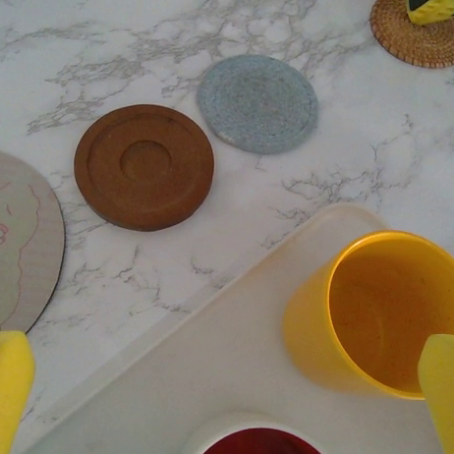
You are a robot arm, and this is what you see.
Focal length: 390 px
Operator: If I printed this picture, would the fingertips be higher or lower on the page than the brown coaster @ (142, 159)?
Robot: lower
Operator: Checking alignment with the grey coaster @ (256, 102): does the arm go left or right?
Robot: right
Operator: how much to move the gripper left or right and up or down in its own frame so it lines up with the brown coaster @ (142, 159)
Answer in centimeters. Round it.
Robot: 7 cm to the left, 3 cm down
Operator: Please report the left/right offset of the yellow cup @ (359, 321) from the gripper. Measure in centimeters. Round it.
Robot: 9 cm to the right
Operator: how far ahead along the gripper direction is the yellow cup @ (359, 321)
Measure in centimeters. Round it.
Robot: 14 cm
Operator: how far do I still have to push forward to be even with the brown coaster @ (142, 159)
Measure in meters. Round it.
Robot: 0.23 m
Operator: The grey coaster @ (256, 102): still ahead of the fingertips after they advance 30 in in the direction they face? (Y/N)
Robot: N
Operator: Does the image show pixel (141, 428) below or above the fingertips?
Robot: below
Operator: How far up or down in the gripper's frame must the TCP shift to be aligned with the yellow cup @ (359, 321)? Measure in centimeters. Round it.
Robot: 11 cm down
